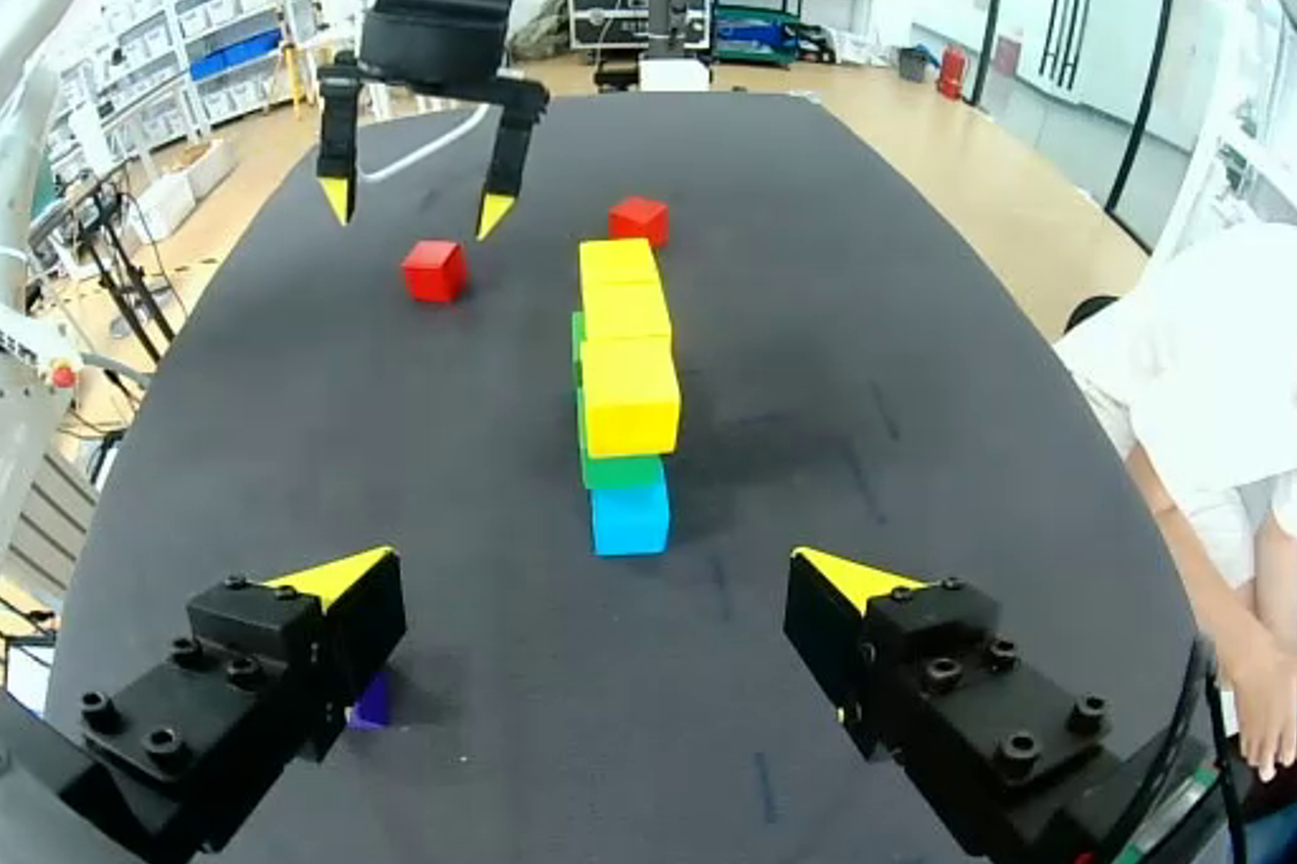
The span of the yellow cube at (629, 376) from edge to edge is 29mm.
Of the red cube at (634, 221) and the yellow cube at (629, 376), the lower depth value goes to the yellow cube.
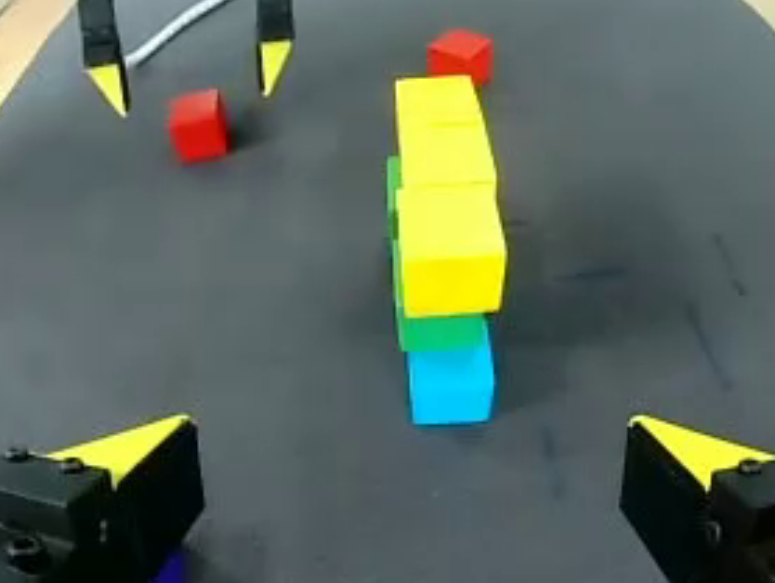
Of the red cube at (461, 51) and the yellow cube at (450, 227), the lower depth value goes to the yellow cube.
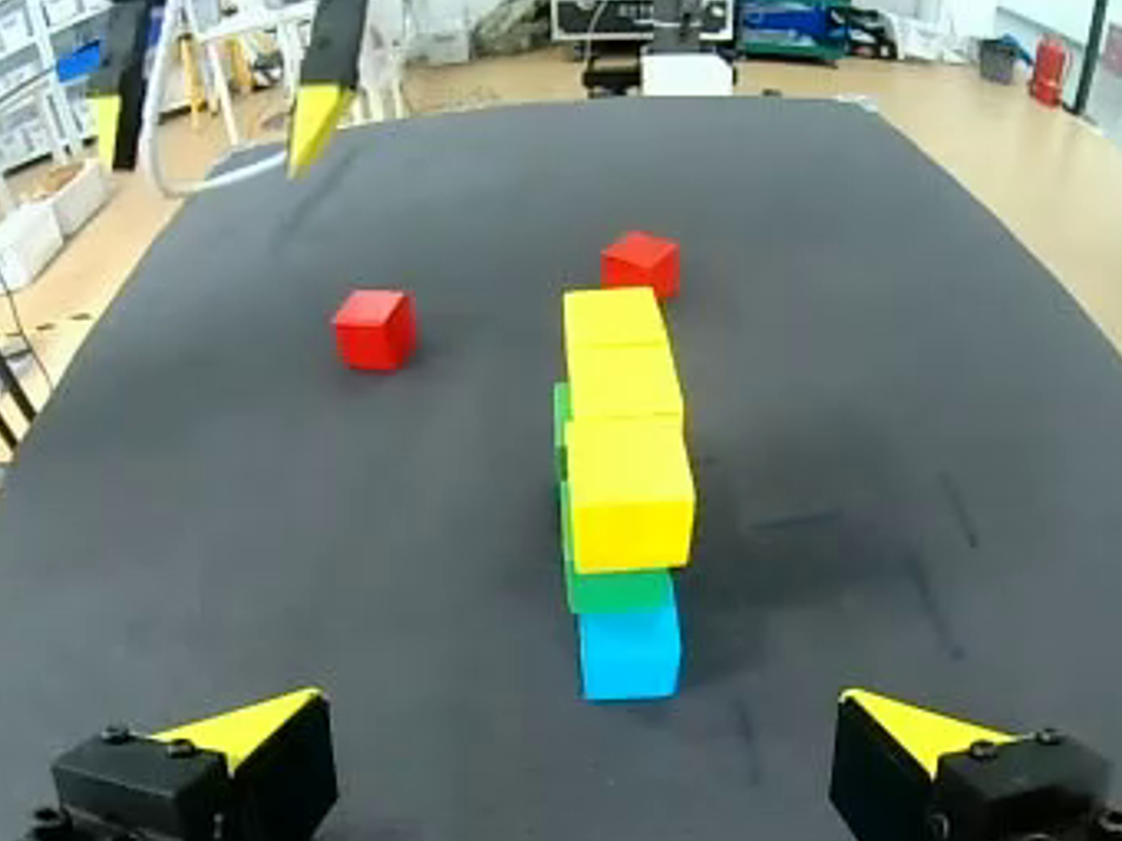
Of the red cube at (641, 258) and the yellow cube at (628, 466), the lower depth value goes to the yellow cube.
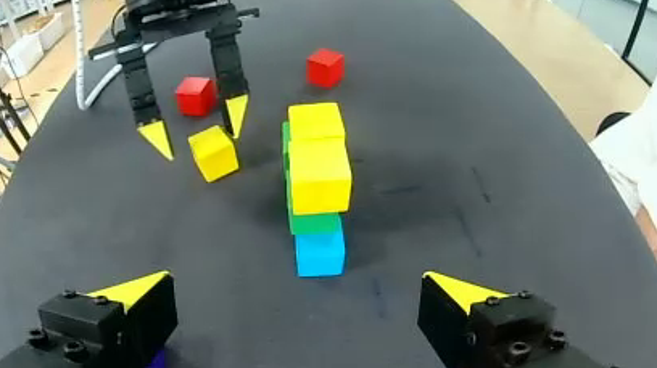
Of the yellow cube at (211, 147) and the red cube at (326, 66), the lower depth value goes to the yellow cube.
